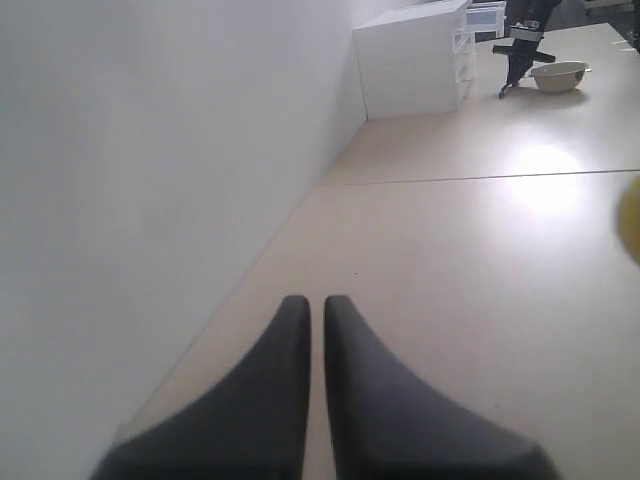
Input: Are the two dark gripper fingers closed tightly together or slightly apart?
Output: Slightly apart
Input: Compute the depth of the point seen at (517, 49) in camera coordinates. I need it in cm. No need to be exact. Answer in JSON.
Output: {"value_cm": 127}
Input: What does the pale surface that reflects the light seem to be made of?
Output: It looks like a smooth, slightly glossy board or laminate.
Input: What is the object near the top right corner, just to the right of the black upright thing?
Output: A bowl
